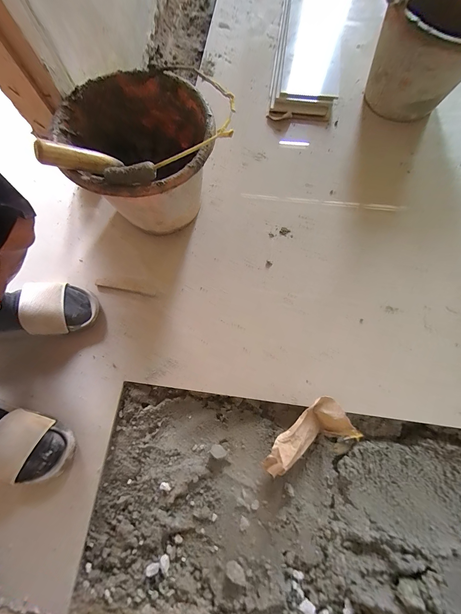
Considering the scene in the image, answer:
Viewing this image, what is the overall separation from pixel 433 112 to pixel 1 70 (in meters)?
0.948

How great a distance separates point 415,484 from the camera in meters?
0.448

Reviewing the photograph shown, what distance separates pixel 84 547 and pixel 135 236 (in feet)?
2.033

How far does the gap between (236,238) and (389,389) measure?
44.7cm

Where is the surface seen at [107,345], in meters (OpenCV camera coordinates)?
(-0.257, 0.080, 0.520)

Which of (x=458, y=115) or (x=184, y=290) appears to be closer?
(x=184, y=290)

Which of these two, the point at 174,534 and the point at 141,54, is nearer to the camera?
the point at 174,534

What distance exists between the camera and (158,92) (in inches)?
19.28

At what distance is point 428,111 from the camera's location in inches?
25.03

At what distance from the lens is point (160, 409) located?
495mm

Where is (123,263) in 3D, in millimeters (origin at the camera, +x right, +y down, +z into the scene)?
(-252, -103, 585)

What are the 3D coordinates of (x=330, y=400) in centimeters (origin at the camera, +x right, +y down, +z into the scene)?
(18.5, 17.3, 45.4)

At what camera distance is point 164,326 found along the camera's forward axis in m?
0.529

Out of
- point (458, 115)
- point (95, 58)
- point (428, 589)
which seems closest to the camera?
point (428, 589)

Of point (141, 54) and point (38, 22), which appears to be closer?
point (38, 22)

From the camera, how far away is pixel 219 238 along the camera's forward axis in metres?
0.579

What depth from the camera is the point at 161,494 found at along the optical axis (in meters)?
0.455

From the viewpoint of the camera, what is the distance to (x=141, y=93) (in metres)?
0.497

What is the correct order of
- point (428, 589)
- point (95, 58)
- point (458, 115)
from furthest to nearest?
point (458, 115)
point (95, 58)
point (428, 589)

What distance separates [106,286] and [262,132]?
0.557 m

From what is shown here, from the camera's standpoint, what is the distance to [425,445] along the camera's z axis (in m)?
0.461

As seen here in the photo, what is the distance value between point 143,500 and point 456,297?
74.3 cm

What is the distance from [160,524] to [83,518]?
5.44 inches
